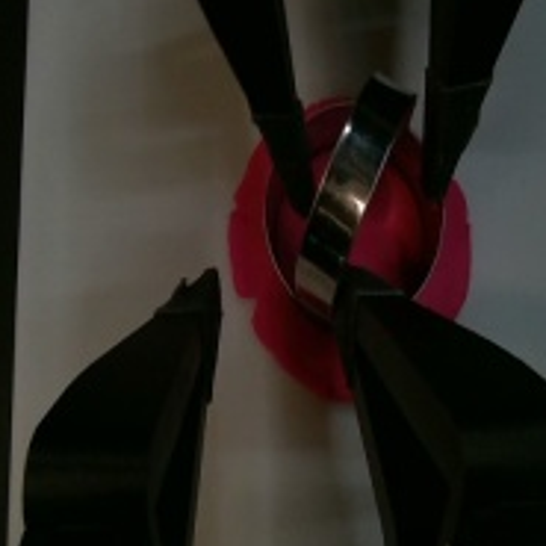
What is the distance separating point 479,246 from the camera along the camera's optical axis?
0.15 meters

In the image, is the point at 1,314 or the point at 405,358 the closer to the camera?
the point at 405,358

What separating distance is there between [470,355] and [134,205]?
121 mm

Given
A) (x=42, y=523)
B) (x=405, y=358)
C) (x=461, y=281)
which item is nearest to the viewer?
(x=42, y=523)

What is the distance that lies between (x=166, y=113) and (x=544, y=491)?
144mm

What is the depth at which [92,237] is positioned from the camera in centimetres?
16.8

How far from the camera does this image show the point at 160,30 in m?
0.17

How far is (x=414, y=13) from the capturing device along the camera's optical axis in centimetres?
16.3

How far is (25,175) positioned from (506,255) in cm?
17.5

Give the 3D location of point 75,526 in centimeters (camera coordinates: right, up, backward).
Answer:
(-3.0, -2.9, -7.0)

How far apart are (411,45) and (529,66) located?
3.8 cm

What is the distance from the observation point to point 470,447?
7.4 cm

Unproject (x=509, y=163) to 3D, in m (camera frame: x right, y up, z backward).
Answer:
(0.077, 0.027, -0.155)

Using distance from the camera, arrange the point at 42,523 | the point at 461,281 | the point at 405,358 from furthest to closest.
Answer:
the point at 461,281
the point at 405,358
the point at 42,523

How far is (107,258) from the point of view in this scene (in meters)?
0.17

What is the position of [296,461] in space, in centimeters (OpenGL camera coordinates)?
(0.7, -4.6, -15.3)

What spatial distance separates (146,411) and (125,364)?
1.6 centimetres

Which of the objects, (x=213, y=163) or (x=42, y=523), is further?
(x=213, y=163)

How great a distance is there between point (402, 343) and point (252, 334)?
6.8 centimetres

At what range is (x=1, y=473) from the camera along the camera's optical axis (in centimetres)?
16.3

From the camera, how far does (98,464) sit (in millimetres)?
70

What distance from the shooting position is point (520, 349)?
0.15 m

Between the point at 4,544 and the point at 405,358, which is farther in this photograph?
the point at 4,544
